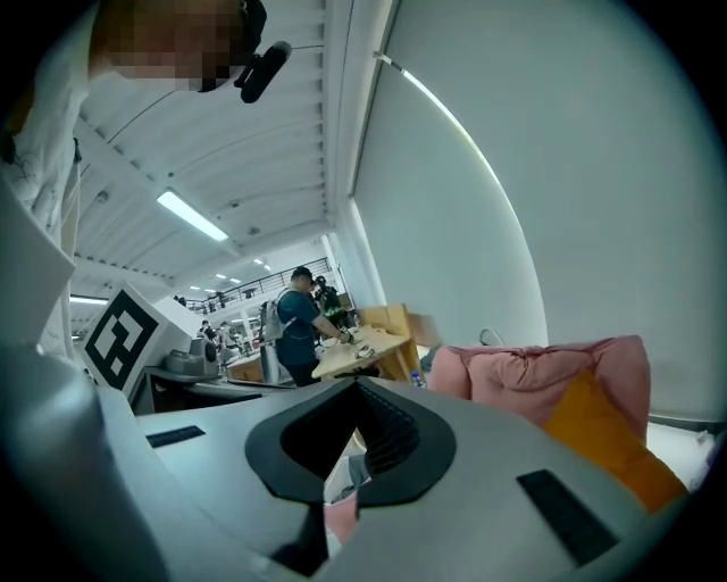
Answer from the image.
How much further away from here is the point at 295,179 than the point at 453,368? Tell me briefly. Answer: The depth of the point at 295,179 exceeds that of the point at 453,368 by 1.3 m.
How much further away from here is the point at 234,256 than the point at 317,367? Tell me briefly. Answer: The depth of the point at 234,256 exceeds that of the point at 317,367 by 1.3 m.
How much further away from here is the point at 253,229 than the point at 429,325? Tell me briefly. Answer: The depth of the point at 253,229 exceeds that of the point at 429,325 by 0.6 m.
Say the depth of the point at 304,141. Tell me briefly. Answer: The depth of the point at 304,141 is 1.4 m.
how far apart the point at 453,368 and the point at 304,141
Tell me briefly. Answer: The distance of the point at 453,368 from the point at 304,141 is about 2.2 m.
